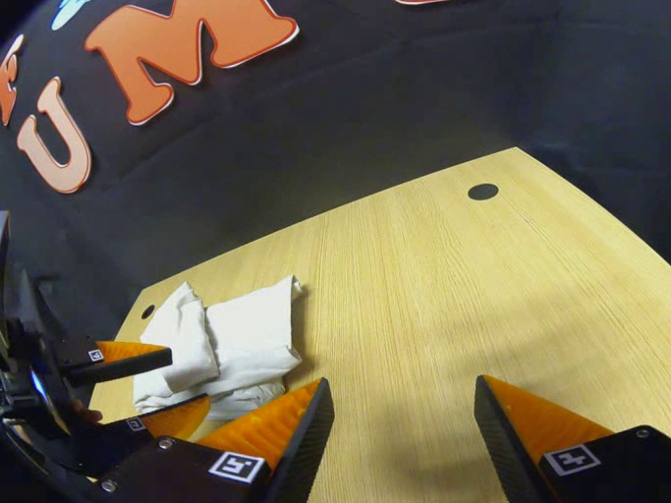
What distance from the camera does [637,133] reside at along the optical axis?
1.101 ft

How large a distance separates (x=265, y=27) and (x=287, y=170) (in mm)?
324

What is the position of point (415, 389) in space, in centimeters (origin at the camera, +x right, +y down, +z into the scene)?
(7.6, 16.3, 29.0)

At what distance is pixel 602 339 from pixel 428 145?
507 millimetres

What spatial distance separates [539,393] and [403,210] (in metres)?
0.43

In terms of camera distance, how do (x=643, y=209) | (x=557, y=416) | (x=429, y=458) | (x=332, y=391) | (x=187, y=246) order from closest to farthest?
(x=557, y=416) → (x=429, y=458) → (x=332, y=391) → (x=643, y=209) → (x=187, y=246)

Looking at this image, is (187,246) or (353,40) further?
(187,246)

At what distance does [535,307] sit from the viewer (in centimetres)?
28.7

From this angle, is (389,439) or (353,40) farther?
(353,40)

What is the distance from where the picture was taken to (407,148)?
58.4 cm

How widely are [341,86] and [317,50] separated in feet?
0.29

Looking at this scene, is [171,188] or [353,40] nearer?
[353,40]

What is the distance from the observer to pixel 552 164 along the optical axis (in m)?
0.56

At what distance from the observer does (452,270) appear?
397mm

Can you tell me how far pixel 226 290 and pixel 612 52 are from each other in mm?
941

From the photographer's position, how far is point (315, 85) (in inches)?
18.70

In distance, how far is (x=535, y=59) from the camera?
39.6 centimetres

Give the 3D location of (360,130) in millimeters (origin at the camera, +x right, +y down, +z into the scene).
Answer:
(39, -257, 549)

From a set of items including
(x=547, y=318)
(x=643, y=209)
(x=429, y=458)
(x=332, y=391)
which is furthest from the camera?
(x=643, y=209)

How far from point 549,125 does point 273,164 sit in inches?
23.34

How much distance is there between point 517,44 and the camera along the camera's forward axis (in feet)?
1.25

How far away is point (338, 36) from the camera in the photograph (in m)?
0.40

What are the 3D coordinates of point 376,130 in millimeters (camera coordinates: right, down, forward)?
(70, -259, 550)
